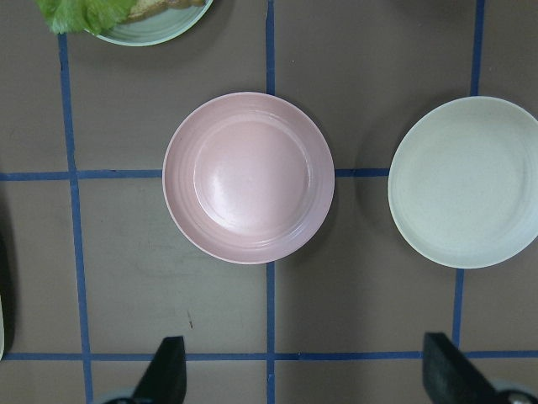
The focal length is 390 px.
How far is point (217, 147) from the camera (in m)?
0.47
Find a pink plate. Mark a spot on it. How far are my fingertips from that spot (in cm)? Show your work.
Where the fingertips would meet: at (301, 343), depth ≈ 16.0 cm
Pink plate: at (248, 177), depth ≈ 47.8 cm
Ahead = object depth - fingertip depth = 47.8 - 16.0 = 31.8 cm
Right of the fingertips ≈ -4.0 cm
Down from the fingertips ≈ -9.0 cm
Total distance = √(ahead² + right² + down²) = √(31.8² + (-4.0)² + (-9.0)²) = 33.3 cm
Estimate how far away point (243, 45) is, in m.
0.46
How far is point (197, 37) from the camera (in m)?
0.46
